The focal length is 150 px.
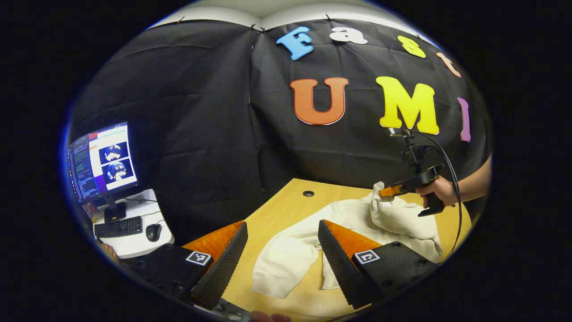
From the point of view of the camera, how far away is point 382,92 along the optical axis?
46.6 centimetres

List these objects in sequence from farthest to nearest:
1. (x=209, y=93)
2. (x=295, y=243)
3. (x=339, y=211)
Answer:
(x=209, y=93) > (x=339, y=211) > (x=295, y=243)

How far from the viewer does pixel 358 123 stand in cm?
57.8

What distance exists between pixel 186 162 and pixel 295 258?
0.69 m

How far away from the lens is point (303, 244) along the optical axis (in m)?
0.33

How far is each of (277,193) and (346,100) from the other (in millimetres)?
598

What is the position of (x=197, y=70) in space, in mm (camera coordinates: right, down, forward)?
(-483, -588, 508)

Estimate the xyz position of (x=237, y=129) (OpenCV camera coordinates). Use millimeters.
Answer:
(-270, -227, 755)

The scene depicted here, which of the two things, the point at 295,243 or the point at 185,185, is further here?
the point at 185,185

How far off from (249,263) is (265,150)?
0.70 m

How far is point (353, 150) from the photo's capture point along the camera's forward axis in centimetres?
62.9

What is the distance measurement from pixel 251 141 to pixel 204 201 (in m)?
0.49

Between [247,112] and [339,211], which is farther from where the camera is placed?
[247,112]

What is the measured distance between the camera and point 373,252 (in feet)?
0.20

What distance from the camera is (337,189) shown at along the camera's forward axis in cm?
63.8

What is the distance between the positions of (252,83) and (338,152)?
0.68m

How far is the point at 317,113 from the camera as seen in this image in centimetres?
67.1

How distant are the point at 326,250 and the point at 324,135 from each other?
25.65 inches

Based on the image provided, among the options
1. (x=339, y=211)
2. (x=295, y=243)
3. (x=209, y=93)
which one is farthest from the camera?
(x=209, y=93)

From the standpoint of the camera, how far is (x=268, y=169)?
899 millimetres

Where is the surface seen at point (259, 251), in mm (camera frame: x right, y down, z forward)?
(-68, 262, 313)

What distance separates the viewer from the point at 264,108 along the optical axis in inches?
29.65

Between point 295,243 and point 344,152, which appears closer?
point 295,243
